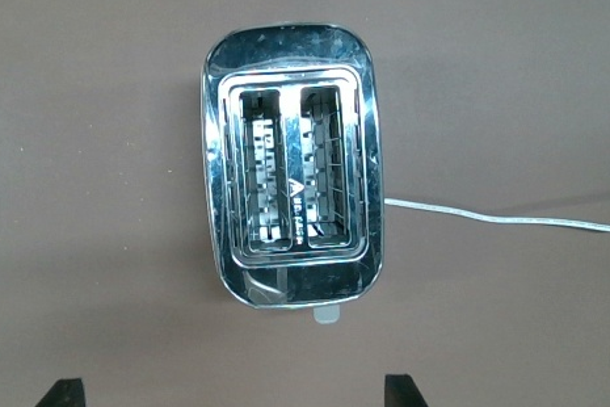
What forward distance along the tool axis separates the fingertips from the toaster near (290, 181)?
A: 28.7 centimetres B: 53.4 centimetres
A

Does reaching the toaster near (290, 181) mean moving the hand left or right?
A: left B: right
B

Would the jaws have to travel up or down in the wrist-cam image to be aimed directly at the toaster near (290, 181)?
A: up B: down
A

